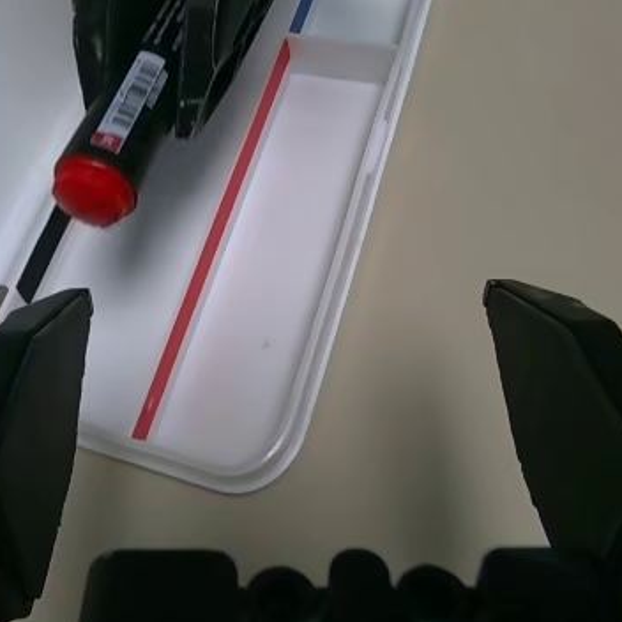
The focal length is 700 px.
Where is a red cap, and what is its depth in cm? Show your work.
Position in the image: (94, 191)
Edges: (55, 178), (135, 205)
Span in pixels = √((135 − 55)² + (205 − 178)²) = 84 px
Actual span ≈ 1.7 cm
Distance = focal length × actual span / span in pixels = 700 × 1.7 / 84 = 14.2 cm
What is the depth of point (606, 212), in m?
0.195
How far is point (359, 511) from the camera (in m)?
0.166
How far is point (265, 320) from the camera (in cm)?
19.0
